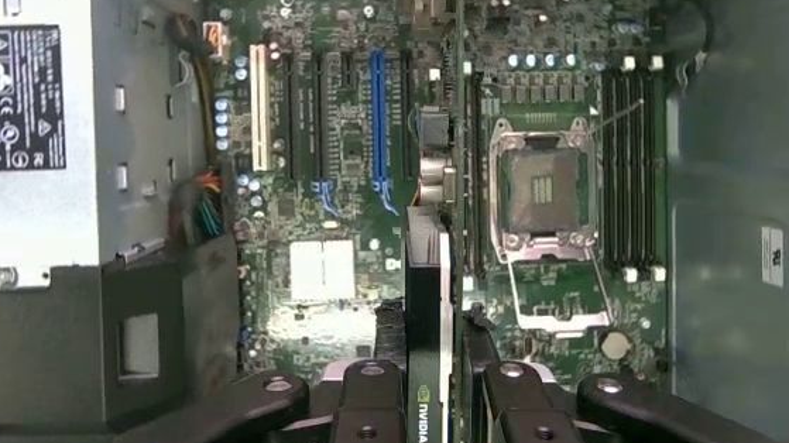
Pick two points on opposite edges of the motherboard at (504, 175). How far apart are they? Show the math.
Physical span ~ 30.6 cm
Endpoints: (233, 197), (662, 163)
Span in pixels = sqrt((662 - 233)**2 + (197 - 163)**2) = 430 px
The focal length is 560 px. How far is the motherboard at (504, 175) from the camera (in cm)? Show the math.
Depth = focal length * physical span / span in pixels = 560 * 30.6 / 430 = 39.9 cm
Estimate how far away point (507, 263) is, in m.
0.394
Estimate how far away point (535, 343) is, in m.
0.396
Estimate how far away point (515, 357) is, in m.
0.393
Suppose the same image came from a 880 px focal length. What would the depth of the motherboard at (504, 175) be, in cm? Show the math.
Depth = focal length * physical span / span in pixels = 880 * 30.6 / 430 = 62.6 cm
